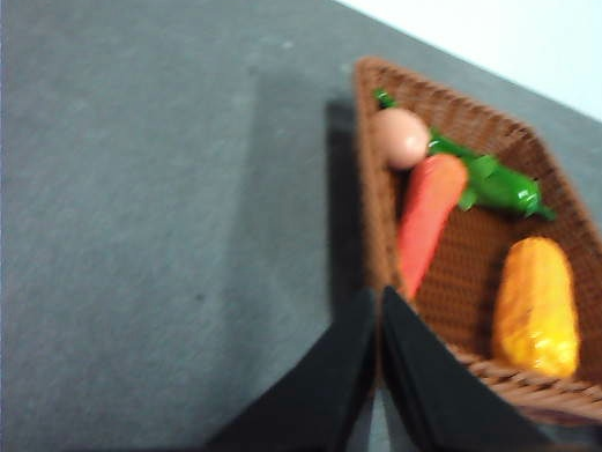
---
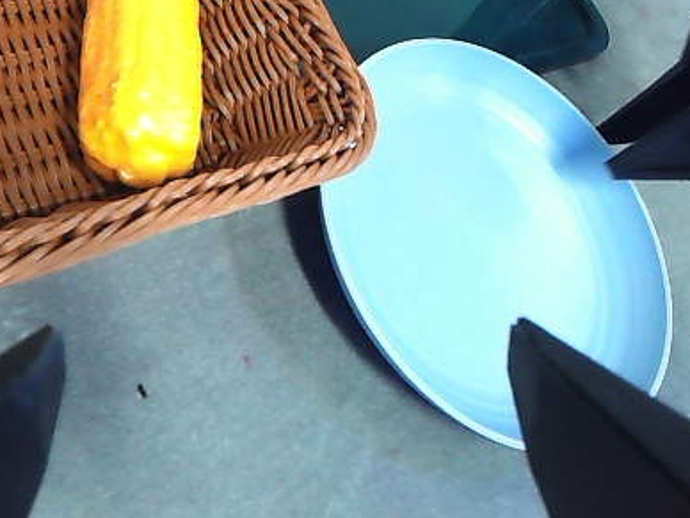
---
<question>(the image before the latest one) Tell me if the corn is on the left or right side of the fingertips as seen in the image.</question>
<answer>Right.</answer>
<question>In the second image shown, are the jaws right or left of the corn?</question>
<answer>Right.</answer>
